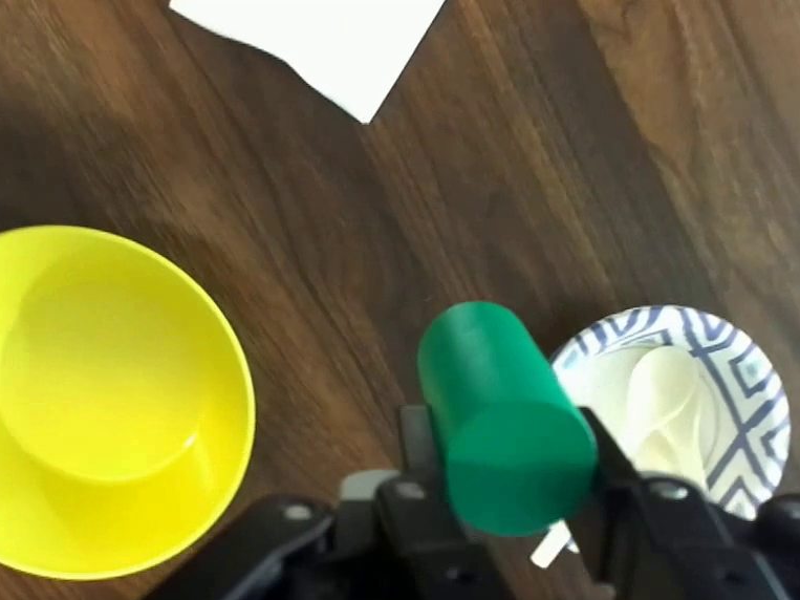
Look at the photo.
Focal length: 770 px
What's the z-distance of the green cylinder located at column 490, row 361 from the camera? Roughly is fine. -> Estimated at 15cm.
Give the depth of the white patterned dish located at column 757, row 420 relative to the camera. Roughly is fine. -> About 44cm from the camera.
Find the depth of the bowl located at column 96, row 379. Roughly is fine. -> Close to 43cm.
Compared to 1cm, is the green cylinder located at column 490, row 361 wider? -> yes
